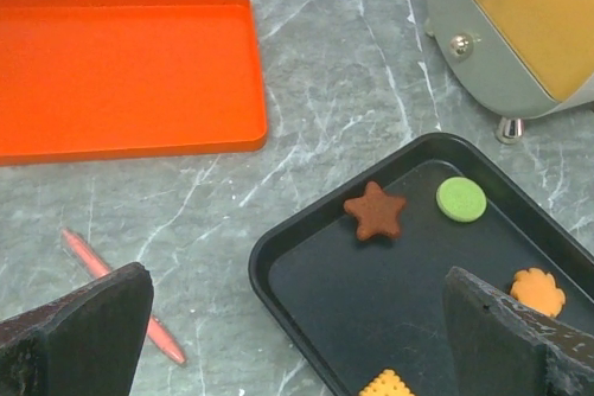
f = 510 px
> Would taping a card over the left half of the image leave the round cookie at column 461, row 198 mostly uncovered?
yes
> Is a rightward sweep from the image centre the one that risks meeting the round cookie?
yes
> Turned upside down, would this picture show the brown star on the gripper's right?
no
